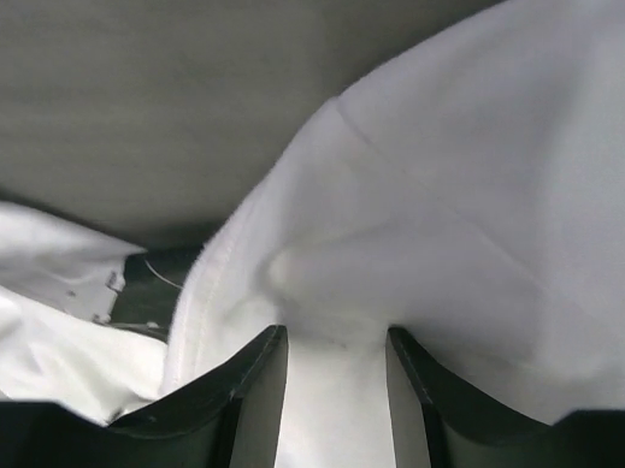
side offset the cloth at pixel x=507, y=195 = right by 4 cm
depth to the cloth at pixel x=507, y=195 = 11 cm
